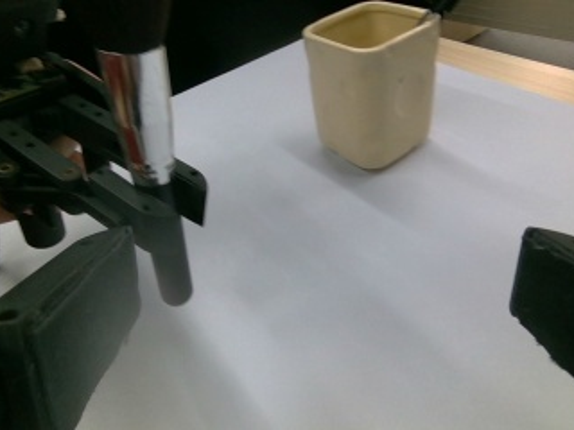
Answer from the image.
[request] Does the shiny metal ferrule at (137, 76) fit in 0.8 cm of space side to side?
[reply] no
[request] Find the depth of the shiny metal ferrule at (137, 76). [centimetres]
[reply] 12.3 cm.
